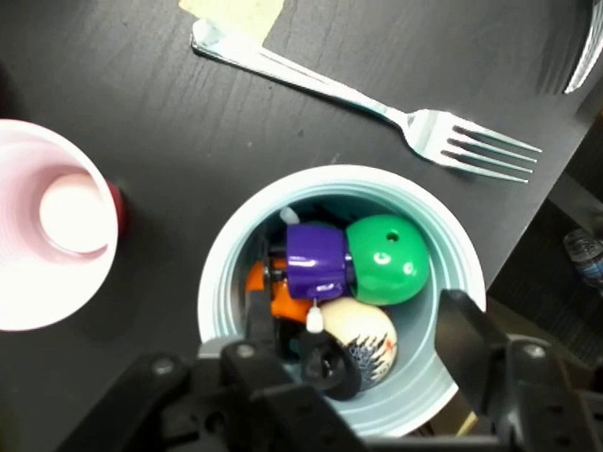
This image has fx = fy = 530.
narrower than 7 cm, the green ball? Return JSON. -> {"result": true}
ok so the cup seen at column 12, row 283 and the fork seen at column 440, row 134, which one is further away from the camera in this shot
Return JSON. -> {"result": "fork"}
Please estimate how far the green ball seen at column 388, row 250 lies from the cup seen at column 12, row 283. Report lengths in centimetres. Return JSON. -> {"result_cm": 15.9}
